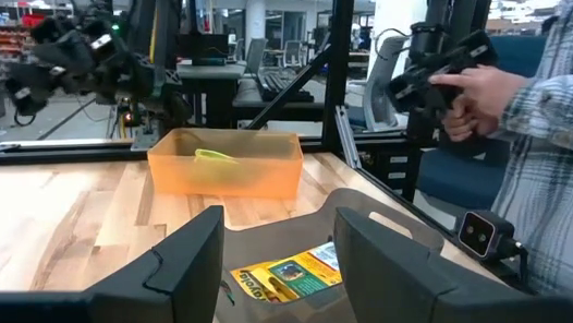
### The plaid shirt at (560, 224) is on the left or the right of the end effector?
Right.

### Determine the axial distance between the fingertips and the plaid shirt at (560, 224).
About 20.5cm.

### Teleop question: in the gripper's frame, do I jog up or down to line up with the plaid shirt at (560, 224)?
Down.

